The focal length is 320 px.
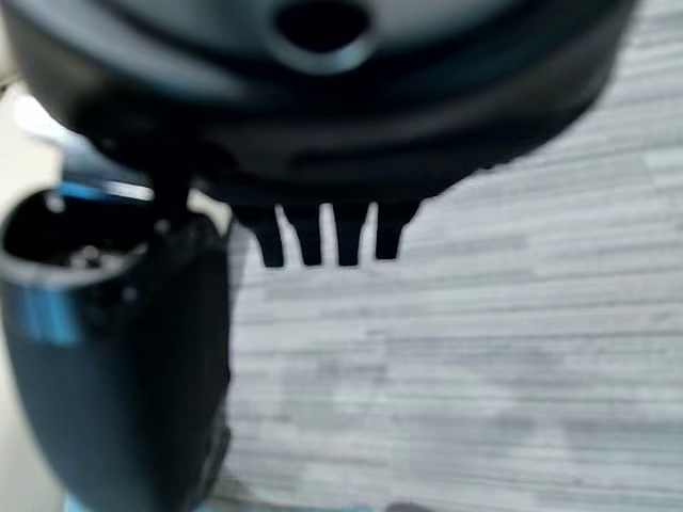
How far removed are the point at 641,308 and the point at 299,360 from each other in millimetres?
556

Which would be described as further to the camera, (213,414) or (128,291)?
(213,414)

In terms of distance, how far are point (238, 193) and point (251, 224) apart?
1.74 inches

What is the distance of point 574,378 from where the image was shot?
464 mm

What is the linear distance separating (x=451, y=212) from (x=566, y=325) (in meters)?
0.28

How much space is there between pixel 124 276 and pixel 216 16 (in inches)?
2.34

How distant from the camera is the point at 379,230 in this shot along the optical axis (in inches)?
4.78

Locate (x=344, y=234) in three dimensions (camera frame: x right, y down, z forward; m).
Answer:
(0.001, -0.012, 0.120)

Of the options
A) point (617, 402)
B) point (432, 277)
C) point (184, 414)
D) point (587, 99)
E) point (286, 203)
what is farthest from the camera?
point (432, 277)

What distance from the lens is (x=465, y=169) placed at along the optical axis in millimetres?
65

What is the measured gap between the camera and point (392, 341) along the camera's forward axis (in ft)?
1.90

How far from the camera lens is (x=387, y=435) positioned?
51.6cm

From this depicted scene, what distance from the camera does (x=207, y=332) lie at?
0.10 metres

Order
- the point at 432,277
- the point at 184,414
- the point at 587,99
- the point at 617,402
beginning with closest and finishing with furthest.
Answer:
the point at 587,99, the point at 184,414, the point at 617,402, the point at 432,277

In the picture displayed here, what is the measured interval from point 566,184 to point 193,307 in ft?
2.26

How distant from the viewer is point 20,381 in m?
0.09

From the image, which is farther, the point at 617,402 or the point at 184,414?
the point at 617,402

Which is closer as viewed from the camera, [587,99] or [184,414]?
[587,99]

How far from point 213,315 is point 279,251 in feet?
0.14

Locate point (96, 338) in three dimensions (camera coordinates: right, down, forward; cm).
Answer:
(-5.8, 1.7, 7.7)

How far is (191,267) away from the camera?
0.302 ft

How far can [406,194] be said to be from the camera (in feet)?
0.24

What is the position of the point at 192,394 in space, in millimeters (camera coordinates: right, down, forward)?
(-48, 41, 104)
